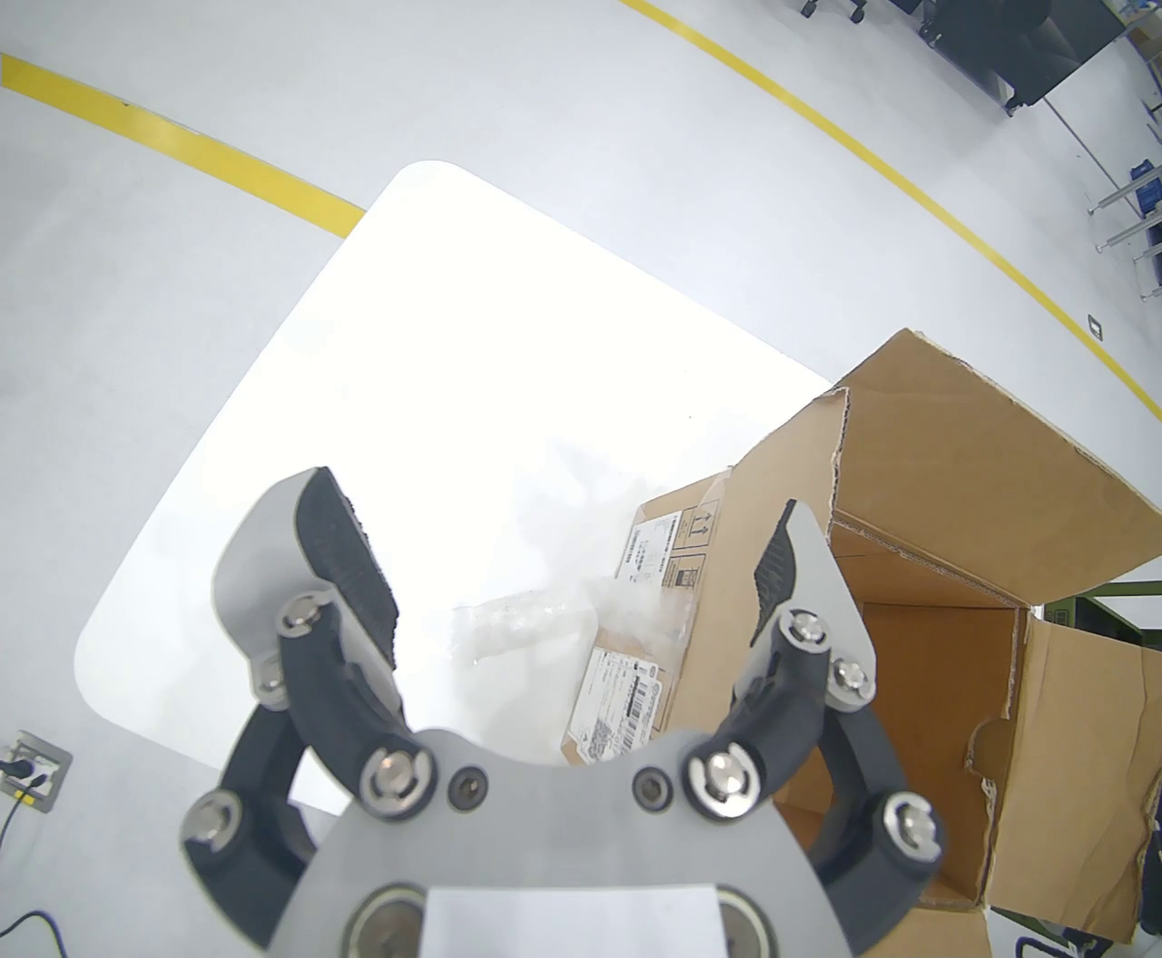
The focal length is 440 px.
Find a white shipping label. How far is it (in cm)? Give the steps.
Location: (651, 540)
Edge pixels: (638, 581), (659, 517)
Apparent span = sqrt((659 - 638)^2 + (581 - 517)^2) = 67 px
True span: about 5.8 cm
Distance = focal length * true span / apparent span = 440 * 5.8 / 67 = 38.1 cm
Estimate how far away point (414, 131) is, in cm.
114.4
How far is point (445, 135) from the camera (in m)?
1.167
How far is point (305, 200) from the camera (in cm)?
102.6
